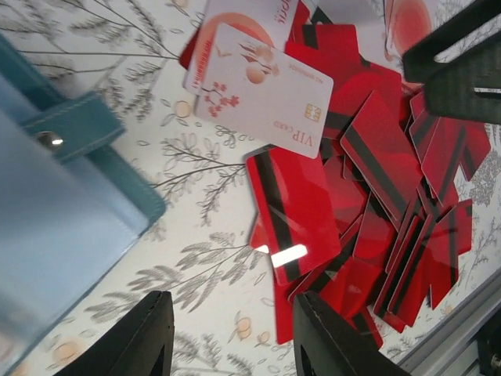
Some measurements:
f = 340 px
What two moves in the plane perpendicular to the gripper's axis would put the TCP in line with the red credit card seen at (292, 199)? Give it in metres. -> The gripper should go 0.037 m to the right and 0.026 m down.
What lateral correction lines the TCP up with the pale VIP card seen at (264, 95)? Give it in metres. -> Roughly 0.018 m to the right.
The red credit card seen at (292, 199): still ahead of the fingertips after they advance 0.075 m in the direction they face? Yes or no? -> Yes.
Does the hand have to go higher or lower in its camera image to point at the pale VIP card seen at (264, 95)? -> Looks like up.
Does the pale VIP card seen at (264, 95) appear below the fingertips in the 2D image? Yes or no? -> No.
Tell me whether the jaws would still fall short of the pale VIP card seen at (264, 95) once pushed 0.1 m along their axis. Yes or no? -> Yes.
